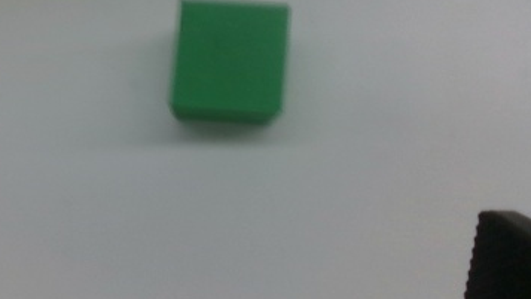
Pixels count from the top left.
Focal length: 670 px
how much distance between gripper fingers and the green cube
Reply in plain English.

Estimated at 182 millimetres.

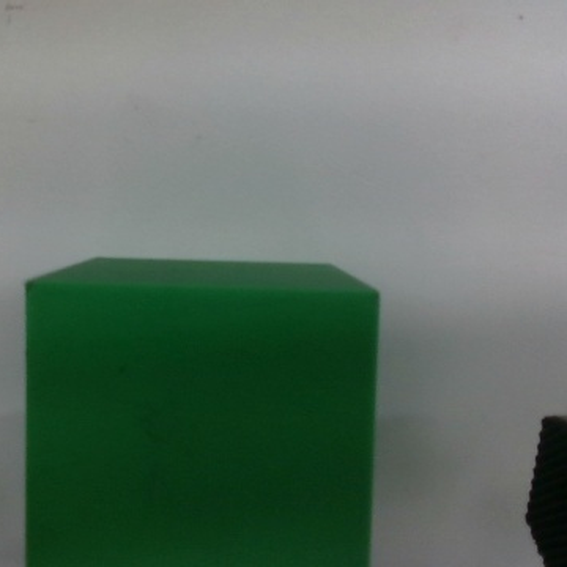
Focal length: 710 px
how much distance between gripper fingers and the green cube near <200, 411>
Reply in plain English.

Estimated at 17 millimetres.

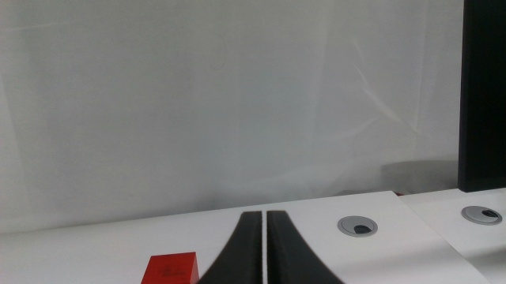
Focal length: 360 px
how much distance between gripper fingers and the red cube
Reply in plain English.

Estimated at 298 millimetres.

